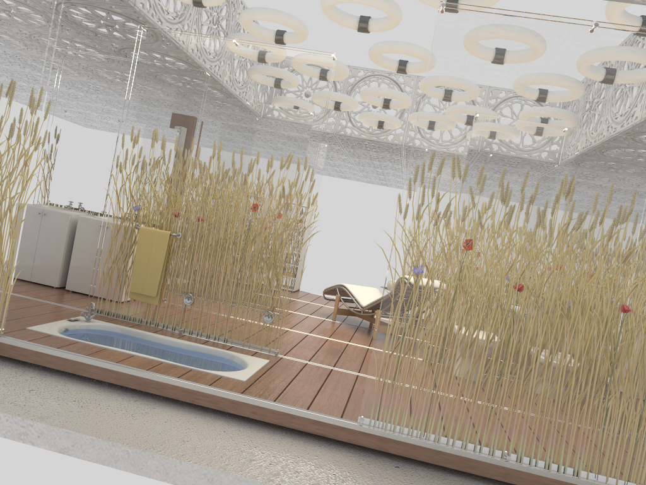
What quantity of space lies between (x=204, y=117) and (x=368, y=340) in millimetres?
3066

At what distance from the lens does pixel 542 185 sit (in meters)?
3.25

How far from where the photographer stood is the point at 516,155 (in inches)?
129

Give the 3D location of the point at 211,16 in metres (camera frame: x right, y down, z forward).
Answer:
(-1.36, -2.73, 6.77)

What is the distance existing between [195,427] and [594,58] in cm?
317

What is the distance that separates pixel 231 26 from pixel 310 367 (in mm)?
4983

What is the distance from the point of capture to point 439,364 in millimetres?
3334

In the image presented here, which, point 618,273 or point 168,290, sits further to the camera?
point 168,290

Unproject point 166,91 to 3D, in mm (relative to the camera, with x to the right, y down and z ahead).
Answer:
(-1382, -1326, 4930)

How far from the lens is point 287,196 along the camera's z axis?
4760mm

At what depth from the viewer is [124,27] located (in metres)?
5.81

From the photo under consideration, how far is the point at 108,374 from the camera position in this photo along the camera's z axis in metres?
3.67

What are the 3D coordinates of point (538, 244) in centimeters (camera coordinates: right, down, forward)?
(125, 1, 325)

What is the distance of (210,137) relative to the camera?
4.87 meters

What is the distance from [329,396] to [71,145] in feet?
14.5

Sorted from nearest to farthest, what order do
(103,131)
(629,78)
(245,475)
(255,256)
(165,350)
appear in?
(245,475), (629,78), (165,350), (255,256), (103,131)

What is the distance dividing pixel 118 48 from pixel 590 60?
543 centimetres

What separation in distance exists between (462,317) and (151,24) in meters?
4.24

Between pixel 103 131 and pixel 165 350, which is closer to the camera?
pixel 165 350

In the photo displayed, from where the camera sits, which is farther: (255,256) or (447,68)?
(255,256)

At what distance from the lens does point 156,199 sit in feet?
16.2

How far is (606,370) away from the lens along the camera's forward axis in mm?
3194

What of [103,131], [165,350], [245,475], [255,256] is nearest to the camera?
[245,475]
